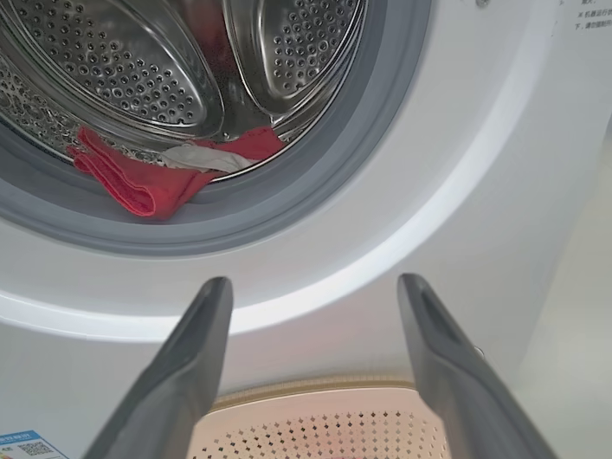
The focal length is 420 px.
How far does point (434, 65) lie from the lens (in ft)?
0.895

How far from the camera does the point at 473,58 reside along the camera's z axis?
27.0 cm

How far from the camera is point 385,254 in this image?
35.3 centimetres

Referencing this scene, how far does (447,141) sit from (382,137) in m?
0.046

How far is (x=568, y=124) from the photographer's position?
296 millimetres

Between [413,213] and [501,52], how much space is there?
12.7 centimetres

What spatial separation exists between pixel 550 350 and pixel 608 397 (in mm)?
92

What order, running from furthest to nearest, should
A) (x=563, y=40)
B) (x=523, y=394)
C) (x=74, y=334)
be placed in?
1. (x=523, y=394)
2. (x=74, y=334)
3. (x=563, y=40)

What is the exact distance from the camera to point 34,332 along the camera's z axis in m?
0.336

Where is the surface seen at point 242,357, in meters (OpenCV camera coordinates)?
(-0.059, 0.120, 0.392)

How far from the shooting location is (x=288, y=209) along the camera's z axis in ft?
1.093

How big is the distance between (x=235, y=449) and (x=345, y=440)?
0.387 ft

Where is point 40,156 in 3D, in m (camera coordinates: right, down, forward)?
(-0.183, -0.051, 0.289)

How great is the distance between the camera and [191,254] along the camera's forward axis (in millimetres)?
343

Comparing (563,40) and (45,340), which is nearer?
(563,40)

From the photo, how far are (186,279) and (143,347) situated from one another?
2.86 inches

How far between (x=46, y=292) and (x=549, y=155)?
404 millimetres

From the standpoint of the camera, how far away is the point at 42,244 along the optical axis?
31.6cm

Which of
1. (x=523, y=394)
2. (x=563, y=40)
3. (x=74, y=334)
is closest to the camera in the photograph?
(x=563, y=40)

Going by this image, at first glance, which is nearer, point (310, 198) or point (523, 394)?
point (310, 198)

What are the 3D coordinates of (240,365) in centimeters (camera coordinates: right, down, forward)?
(-6.2, 12.9, 39.4)

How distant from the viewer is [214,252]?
34.6 cm
